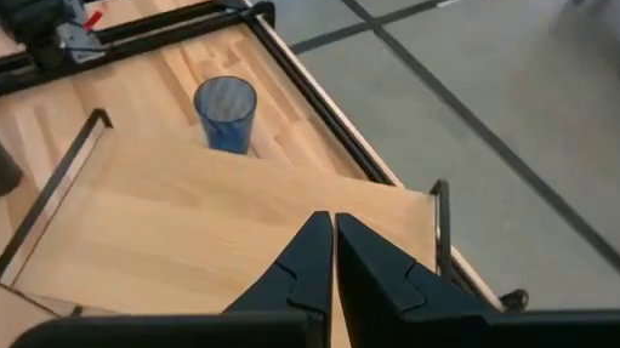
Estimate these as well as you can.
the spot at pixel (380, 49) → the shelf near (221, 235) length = 6 feet
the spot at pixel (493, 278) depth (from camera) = 5 feet
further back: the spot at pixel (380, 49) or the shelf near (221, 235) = The spot at pixel (380, 49)
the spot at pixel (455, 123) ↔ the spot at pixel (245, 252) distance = 6 feet
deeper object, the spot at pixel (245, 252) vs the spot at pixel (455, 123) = The spot at pixel (455, 123)
